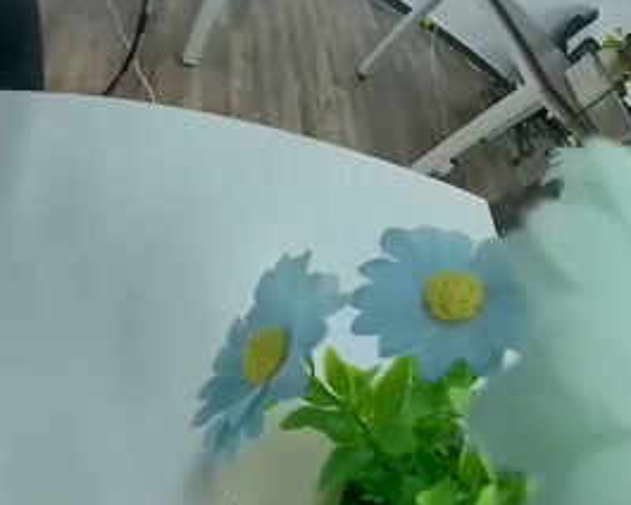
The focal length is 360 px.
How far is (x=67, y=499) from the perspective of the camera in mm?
106

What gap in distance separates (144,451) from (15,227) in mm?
124

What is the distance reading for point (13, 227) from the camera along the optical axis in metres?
0.143

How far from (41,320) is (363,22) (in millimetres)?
2417

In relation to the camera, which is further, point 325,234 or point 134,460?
point 325,234

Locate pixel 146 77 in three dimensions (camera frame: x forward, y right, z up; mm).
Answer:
(1131, -549, 609)

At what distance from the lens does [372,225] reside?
10.46 inches

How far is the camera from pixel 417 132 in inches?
71.82

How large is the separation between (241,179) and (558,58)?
181.7 centimetres

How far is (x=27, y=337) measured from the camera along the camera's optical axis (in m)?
0.128

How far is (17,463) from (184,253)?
127 millimetres

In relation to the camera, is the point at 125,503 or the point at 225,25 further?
the point at 225,25

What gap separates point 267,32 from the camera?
5.090ft

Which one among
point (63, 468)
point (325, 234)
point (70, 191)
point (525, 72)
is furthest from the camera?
point (525, 72)

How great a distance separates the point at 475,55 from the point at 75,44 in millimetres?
2843

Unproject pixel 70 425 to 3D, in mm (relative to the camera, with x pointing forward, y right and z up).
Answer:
(121, -106, -69)

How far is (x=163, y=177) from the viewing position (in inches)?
7.66

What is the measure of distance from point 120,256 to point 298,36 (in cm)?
180.1

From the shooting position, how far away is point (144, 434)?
5.30 inches

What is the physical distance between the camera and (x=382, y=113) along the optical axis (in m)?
1.719

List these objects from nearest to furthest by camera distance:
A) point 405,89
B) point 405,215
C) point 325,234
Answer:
point 325,234 → point 405,215 → point 405,89

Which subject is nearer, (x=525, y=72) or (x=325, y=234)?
(x=325, y=234)

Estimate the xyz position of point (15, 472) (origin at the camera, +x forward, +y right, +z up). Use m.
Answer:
(0.100, -0.125, -0.083)
